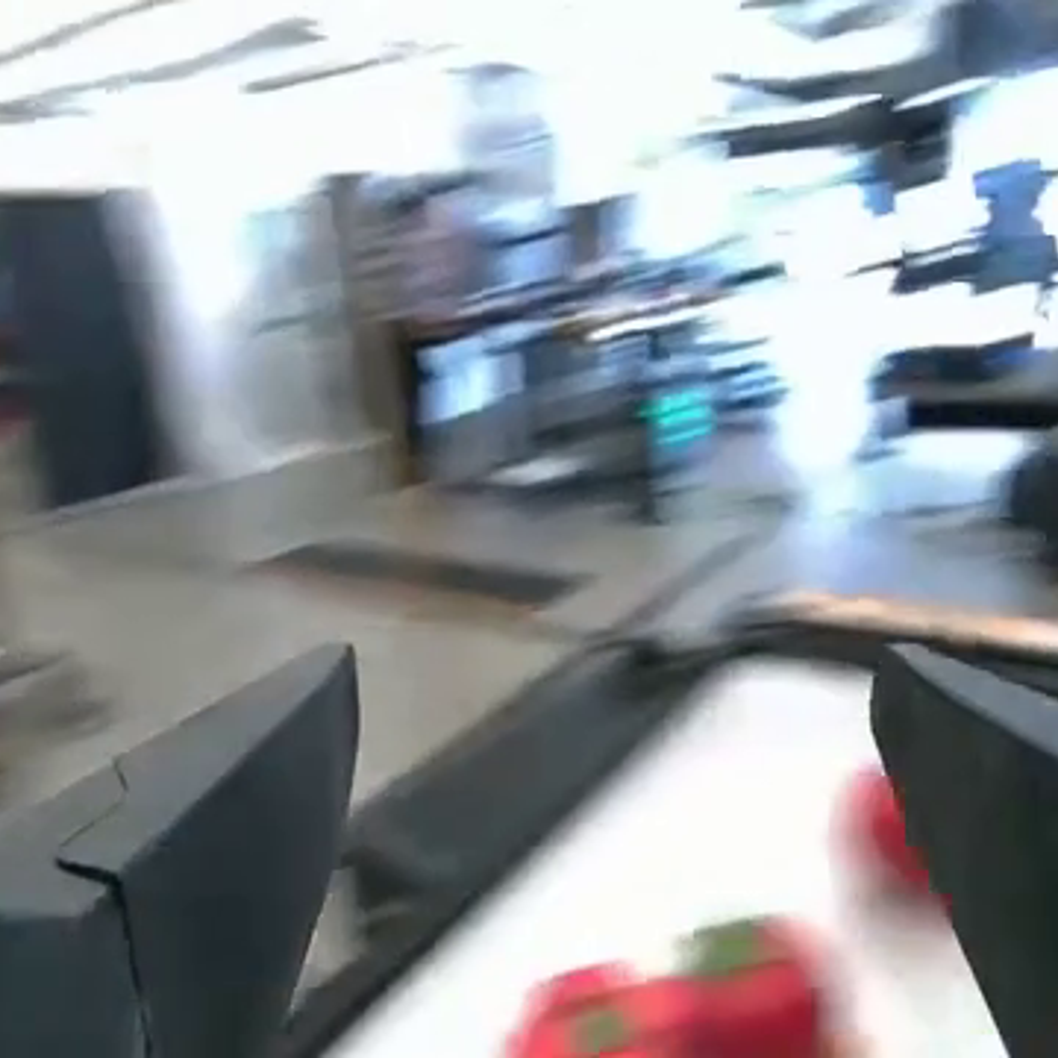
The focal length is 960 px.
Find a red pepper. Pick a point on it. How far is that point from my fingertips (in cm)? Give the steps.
Where the fingertips would meet: pixel (625, 705), depth ≈ 11.0 cm
Red pepper: pixel (753, 974), depth ≈ 37.9 cm
Ahead = object depth - fingertip depth = 37.9 - 11.0 = 26.9 cm
Right of the fingertips ≈ 7.7 cm
Down from the fingertips ≈ 15.5 cm
Straight-line distance = √(ahead² + right² + down²) = √(26.9² + 7.7² + 15.5²) = 32.0 cm
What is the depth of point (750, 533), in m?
3.967
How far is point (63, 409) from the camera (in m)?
4.771
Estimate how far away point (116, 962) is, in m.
0.057
